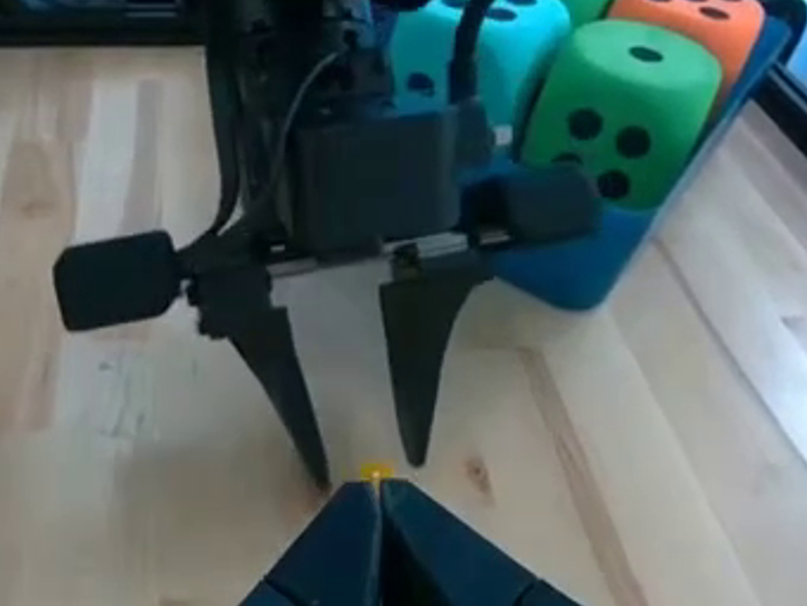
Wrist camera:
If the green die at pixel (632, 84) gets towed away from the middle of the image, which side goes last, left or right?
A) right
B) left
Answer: B
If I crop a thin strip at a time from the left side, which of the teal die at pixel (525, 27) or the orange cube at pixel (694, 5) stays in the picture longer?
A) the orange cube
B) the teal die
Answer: A
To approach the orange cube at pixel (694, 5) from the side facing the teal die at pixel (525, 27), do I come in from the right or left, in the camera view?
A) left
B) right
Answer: A
